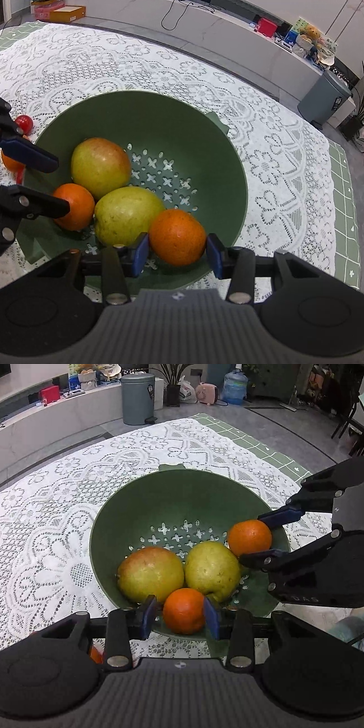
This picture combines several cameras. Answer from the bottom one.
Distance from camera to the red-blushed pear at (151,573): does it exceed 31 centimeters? No.
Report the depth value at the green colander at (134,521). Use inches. About 10.0 inches from the camera.
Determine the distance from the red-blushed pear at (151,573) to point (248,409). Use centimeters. Best guess: 250.9 centimeters.
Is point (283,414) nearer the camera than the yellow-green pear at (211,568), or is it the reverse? The yellow-green pear at (211,568).
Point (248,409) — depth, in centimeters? I'd estimate 194.7 centimeters.
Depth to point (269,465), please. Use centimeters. About 43.0 centimeters.
